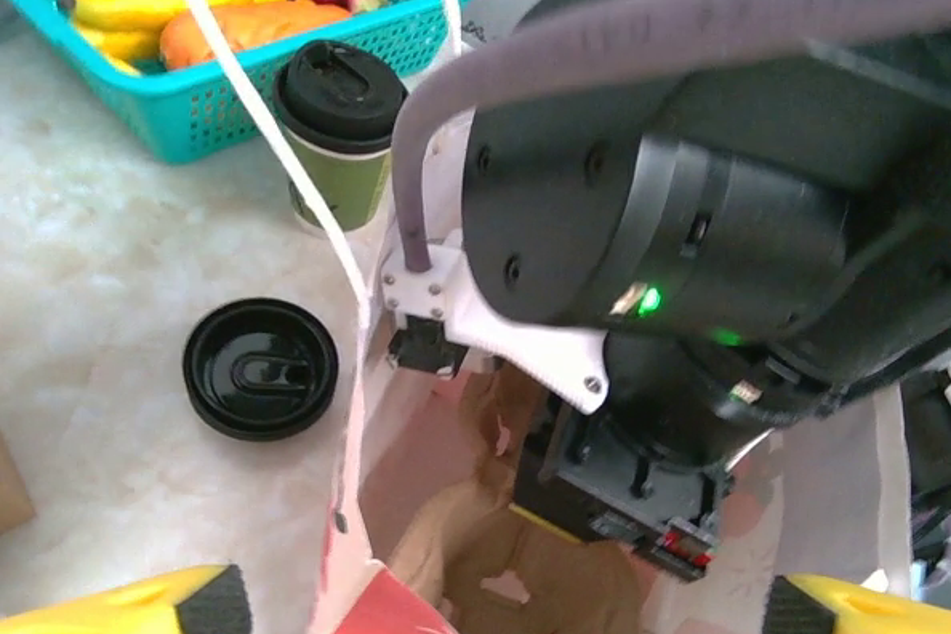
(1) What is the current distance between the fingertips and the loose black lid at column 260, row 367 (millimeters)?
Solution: That's about 340 millimeters.
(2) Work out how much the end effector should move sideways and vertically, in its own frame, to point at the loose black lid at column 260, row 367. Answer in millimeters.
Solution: You'd move 155 millimeters left and 99 millimeters down.
